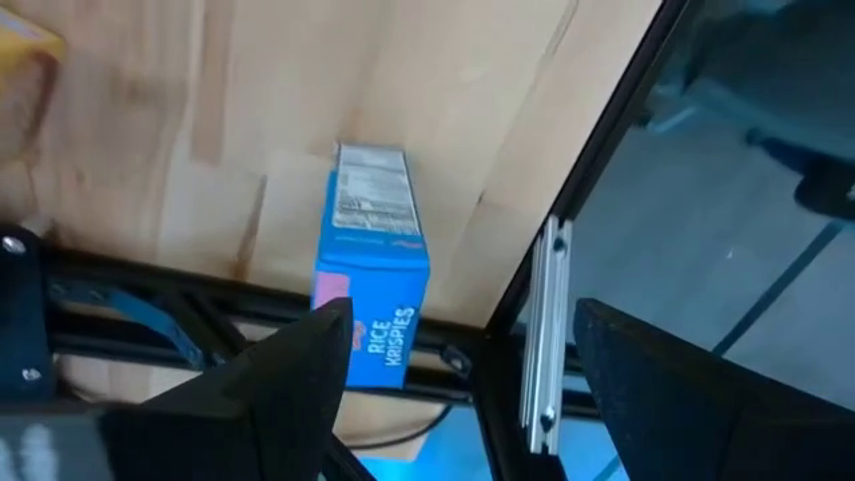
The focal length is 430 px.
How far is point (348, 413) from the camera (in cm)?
37.5
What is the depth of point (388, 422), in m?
0.390
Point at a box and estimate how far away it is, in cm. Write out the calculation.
Pixel: (372, 265)
Opposite edges: (317, 259), (428, 276)
Span in pixels = √((428 − 317)² + (276 − 259)²) = 112 px
Actual span ≈ 4.4 cm
Distance = focal length × actual span / span in pixels = 430 × 4.4 / 112 = 16.9 cm
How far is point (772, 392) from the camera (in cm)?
6.3
